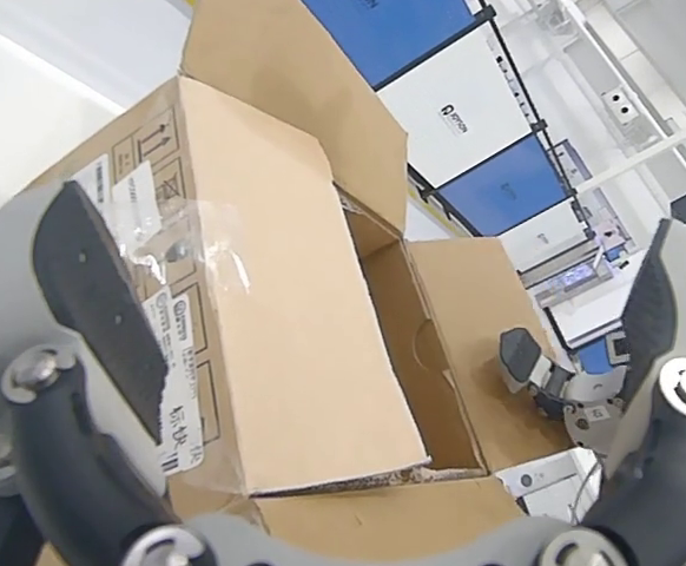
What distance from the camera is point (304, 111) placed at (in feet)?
1.399

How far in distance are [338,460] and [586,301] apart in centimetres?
738.5

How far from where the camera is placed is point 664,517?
7.1 cm

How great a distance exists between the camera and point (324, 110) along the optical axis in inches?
17.82

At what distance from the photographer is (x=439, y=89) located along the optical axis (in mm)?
3454

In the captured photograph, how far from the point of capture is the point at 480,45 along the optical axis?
3184 millimetres

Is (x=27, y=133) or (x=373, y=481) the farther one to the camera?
(x=27, y=133)

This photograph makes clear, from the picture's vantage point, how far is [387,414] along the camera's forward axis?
0.314 metres

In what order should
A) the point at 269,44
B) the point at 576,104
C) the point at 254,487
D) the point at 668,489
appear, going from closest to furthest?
1. the point at 668,489
2. the point at 254,487
3. the point at 269,44
4. the point at 576,104

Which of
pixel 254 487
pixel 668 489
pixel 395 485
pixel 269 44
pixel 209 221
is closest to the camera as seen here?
pixel 668 489

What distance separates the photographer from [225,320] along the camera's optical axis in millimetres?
254

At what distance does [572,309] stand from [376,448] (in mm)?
7345

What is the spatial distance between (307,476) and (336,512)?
2.0 cm

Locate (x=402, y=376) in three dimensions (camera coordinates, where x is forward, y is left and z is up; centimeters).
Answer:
(53.6, -5.6, -8.5)

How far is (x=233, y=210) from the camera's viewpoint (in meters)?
0.291

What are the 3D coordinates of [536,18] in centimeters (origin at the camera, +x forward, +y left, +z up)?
(794.8, -295.8, 401.7)

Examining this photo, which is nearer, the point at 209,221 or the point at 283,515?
the point at 283,515

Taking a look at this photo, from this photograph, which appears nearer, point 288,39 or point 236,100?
point 236,100

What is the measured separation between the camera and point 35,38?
1.479 metres

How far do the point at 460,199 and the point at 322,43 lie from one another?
14.610ft

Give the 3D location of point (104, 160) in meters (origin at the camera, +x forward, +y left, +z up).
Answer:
(0.328, 0.140, 0.071)

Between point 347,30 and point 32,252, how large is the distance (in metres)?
3.153

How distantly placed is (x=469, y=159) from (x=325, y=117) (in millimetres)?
3997
